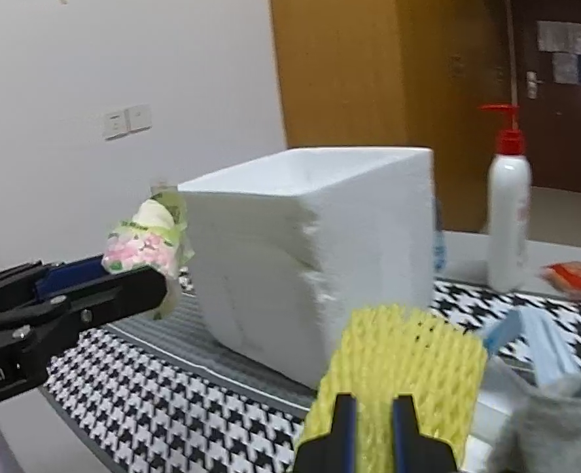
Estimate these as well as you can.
nearer item, the spot at (540, 69) vs the white pump bottle at pixel (506, 224): The white pump bottle at pixel (506, 224).
distance from camera to the grey glove at pixel (574, 440): 15cm.
estimated depth of the spot at (86, 69): 105cm.
distance the white pump bottle at pixel (506, 224) to the box at pixel (320, 250): 22cm.
camera range gap the spot at (560, 156) over the box at pixel (320, 250): 280cm.
